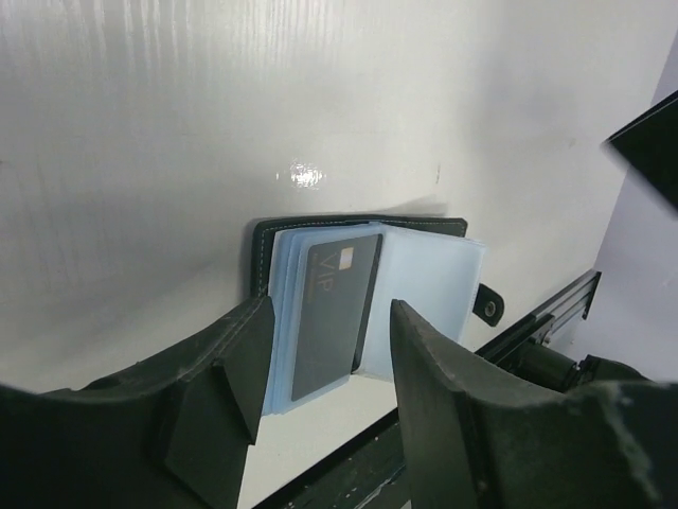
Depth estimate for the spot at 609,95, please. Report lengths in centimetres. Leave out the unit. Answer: 44.3
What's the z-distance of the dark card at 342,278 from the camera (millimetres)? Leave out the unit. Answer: 213
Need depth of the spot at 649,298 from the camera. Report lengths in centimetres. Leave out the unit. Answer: 66.9
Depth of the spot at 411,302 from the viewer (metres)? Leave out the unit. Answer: 0.250
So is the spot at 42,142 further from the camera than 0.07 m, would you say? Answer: Yep.
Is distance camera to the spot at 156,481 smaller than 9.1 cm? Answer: Yep.
